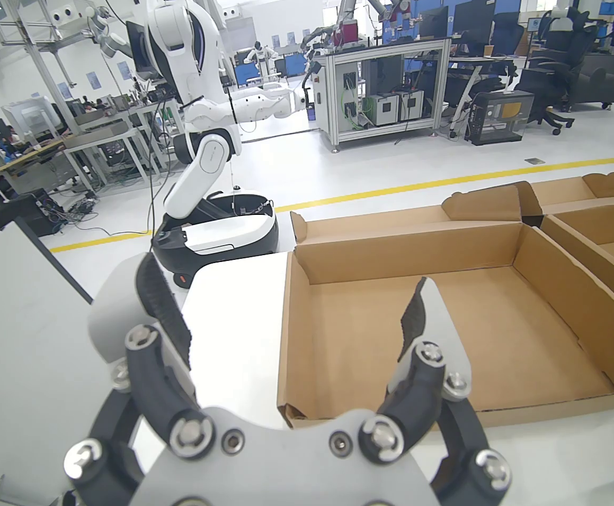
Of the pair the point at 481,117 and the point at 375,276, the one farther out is the point at 481,117.
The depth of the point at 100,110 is 3.1m.
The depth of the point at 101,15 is 2.4m.
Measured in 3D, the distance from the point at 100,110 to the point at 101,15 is 1.1m.
